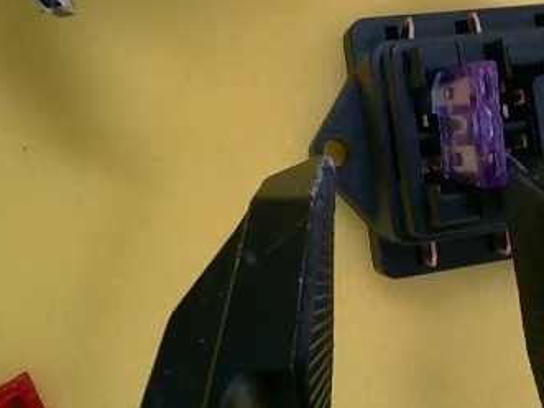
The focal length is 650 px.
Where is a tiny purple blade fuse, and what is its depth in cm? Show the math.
Position in the image: (467, 124)
Endpoints: (462, 64), (476, 187)
Size in the image = sqrt((476 - 462)**2 + (187 - 64)**2) = 124 px
True size ~ 2.2 cm
Depth = focal length * true size / size in the image = 650 * 2.2 / 124 = 11.5 cm
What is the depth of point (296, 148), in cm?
13.6
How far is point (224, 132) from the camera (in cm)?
13.2
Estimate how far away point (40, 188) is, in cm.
12.3
